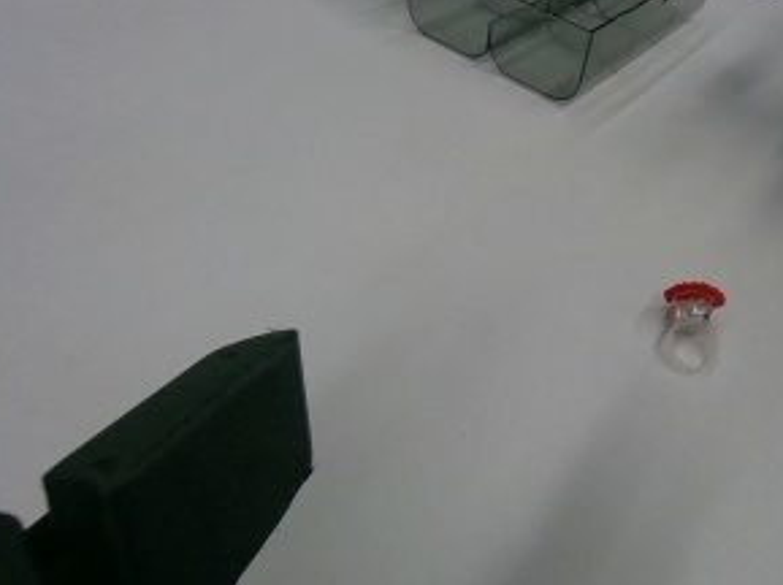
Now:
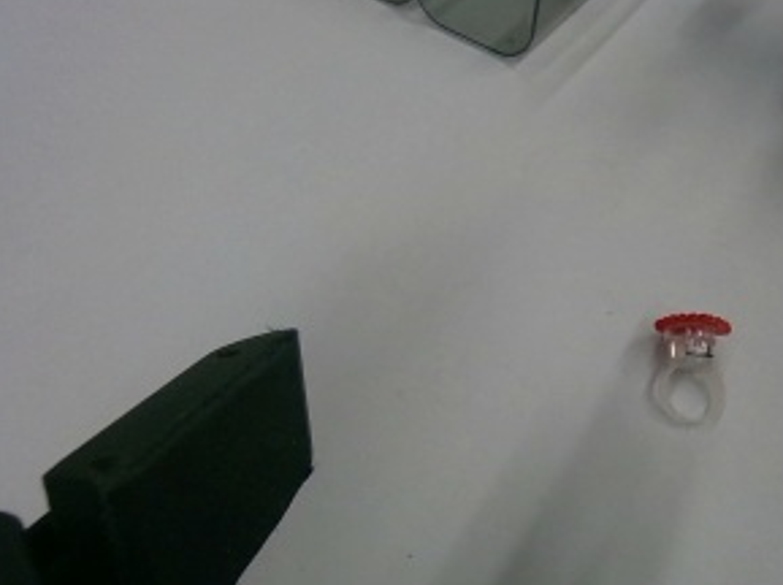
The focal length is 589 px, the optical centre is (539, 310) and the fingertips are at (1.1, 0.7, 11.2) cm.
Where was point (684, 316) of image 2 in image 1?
[687, 284]
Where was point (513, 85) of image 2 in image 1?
[560, 123]
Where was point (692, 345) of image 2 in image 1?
[693, 308]
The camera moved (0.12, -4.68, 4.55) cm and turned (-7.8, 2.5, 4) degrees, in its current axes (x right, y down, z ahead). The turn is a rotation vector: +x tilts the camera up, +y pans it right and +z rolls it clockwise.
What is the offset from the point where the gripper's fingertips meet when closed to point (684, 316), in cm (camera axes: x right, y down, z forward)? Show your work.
Match in image 1: (687, 284)
Lens distortion: small
Corrected for the turn = (687, 284) rotated by (7.8, -2.5, -4) degrees = (657, 194)
Shift in y = 194 − 316 = -122 px
Pixels from centre = 194 − 310 = -116 px
Depth = (focal length × move down − pixels from centre × move ahead) ÷ shift = (589 × (-4.68) − (-116) × 4.55) ÷ (-122) = (-2756.52 − (-527.8)) ÷ (-122) = -2228.72 ÷ (-122) = 18.3 cm
Right of the camera = (x − centre x) × depth ÷ focal length = (684 − 539) × 18.3 ÷ 589 = 4.5 cm
Down from the camera = (y − centre y) × depth ÷ focal length = (316 − 310) × 18.3 ÷ 589 = 0.2 cm
From the fingertips = (right, down, depth) − fingertips = (4.5, 0.2, 18.3) − (1.1, 0.7, 11.2) = (3.4, -0.5, 7.1) cm
Would closing now pinch that exact spot? no
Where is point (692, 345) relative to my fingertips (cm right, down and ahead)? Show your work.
Match in image 1: (693, 308)
Lens distortion: small
Corrected for the turn = (693, 308) rotated by (7.8, -2.5, -4) degrees = (664, 218)
Shift in y = 218 − 345 = -127 px
Pixels from centre = 218 − 310 = -92 px
Depth = (focal length × move down − pixels from centre × move ahead) ÷ shift = (589 × (-4.68) − (-92) × 4.55) ÷ (-127) = (-2756.52 − (-418.6)) ÷ (-127) = -2337.92 ÷ (-127) = 18.4 cm
Right of the camera = (x − centre x) × depth ÷ focal length = (692 − 539) × 18.4 ÷ 589 = 4.8 cm
Down from the camera = (y − centre y) × depth ÷ focal length = (345 − 310) × 18.4 ÷ 589 = 1.1 cm
From the fingertips = (right, down, depth) − fingertips = (4.8, 1.1, 18.4) − (1.1, 0.7, 11.2) = (3.7, 0.4, 7.2) cm
Would closing now pinch that exact spot? no
